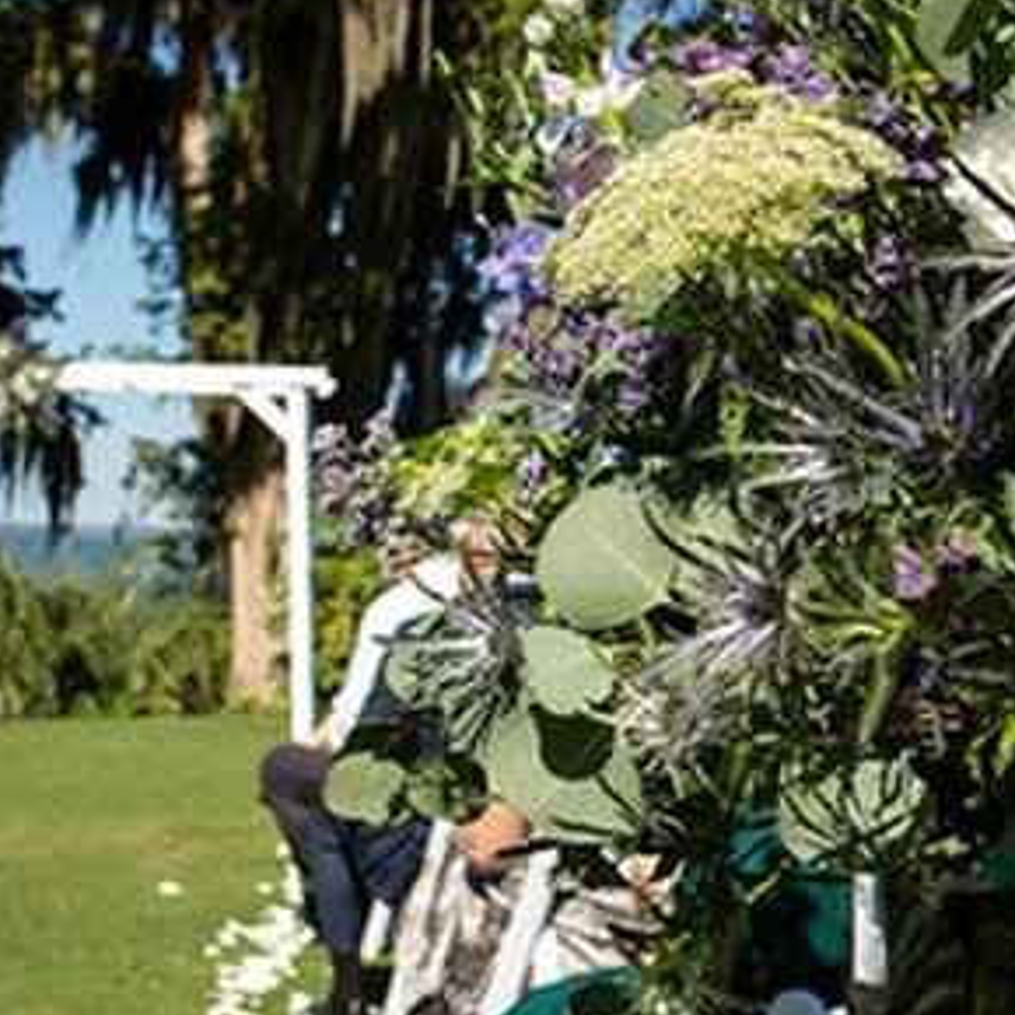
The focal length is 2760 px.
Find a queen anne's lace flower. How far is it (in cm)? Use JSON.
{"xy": [715, 197], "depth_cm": 125.0}
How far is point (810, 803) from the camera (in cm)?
138.1
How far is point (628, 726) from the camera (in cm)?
137.1
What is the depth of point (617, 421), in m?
1.46
